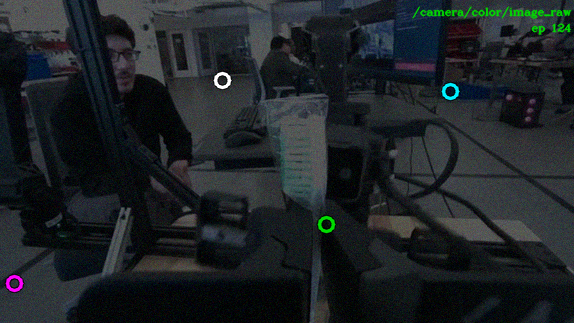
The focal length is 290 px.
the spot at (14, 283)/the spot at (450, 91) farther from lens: the spot at (450, 91)
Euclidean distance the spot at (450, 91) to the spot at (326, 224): 6.42m
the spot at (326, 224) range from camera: 0.08m
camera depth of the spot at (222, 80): 5.21m
